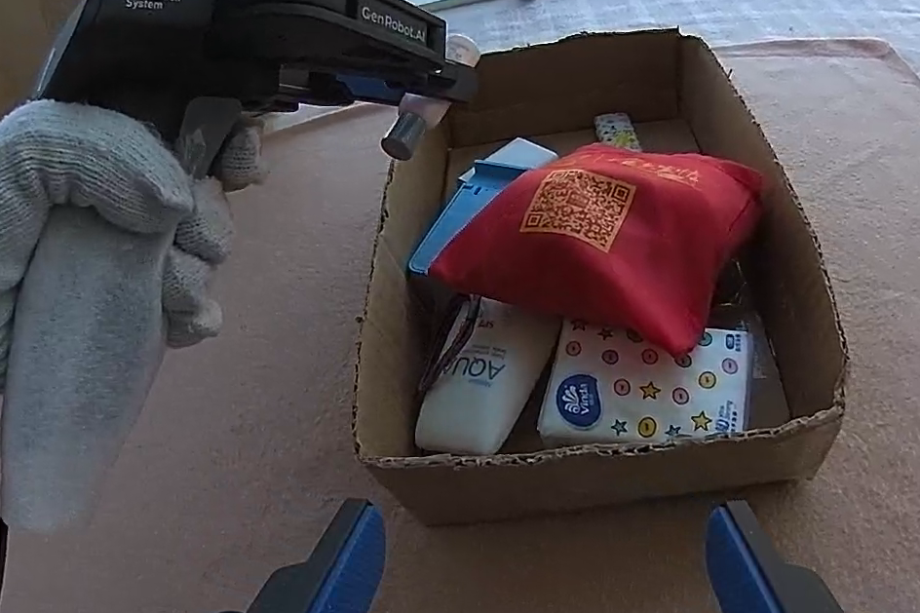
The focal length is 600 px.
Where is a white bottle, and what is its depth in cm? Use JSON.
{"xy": [472, 405], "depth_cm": 22.6}
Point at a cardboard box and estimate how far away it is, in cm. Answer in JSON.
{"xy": [667, 80], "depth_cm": 34.2}
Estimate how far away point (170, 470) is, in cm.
27.4
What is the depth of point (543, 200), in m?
0.22
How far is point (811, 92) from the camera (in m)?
0.37
